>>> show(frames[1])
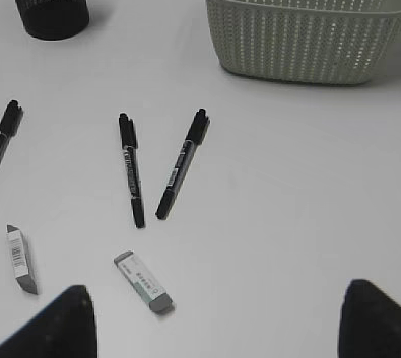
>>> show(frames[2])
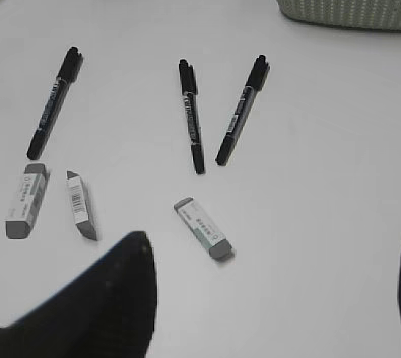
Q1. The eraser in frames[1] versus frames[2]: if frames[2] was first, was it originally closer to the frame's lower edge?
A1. no

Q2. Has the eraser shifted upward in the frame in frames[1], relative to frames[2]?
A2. no

